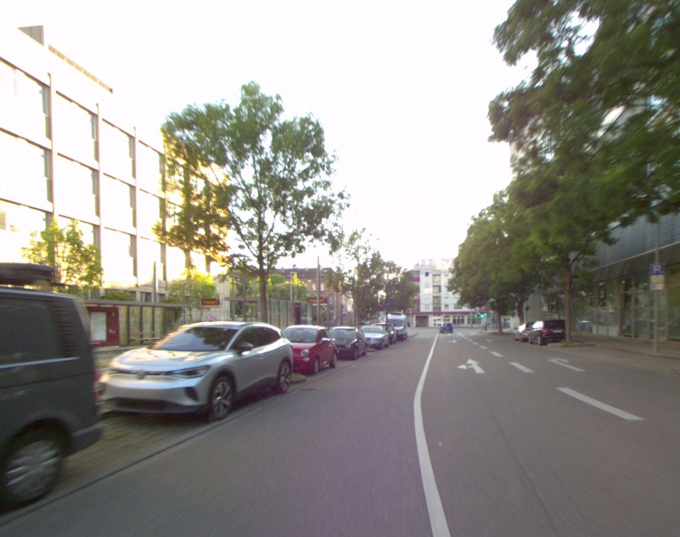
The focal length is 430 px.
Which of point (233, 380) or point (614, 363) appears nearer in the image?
point (233, 380)

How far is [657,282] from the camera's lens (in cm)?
1501

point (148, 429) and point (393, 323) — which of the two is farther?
point (393, 323)

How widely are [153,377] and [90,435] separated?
2.91m

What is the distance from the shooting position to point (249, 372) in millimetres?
8148

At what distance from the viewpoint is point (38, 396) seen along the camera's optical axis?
4006 millimetres

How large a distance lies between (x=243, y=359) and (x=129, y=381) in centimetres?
193

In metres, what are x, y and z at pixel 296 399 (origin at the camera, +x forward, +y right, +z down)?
(9.65, -0.96, 3.01)

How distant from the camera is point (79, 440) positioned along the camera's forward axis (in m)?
4.37

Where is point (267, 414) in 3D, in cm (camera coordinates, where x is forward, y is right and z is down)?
(812, -135, 281)

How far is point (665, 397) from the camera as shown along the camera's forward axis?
7629mm

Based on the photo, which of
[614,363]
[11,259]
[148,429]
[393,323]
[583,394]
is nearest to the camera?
[148,429]

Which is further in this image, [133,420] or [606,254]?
[606,254]

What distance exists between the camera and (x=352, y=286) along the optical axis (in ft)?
77.5

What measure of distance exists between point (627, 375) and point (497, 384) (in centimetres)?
376

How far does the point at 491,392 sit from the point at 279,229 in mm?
6791

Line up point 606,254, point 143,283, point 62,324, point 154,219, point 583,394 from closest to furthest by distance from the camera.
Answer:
1. point 62,324
2. point 583,394
3. point 154,219
4. point 606,254
5. point 143,283

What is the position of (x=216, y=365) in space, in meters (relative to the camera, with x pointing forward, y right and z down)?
(7.15, -1.98, 1.63)

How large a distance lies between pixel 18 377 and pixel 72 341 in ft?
2.17

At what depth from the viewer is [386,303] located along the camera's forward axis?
115ft

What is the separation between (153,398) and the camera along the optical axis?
6.42 metres

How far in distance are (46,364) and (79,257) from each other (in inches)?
971

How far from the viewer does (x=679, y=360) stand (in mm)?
12584
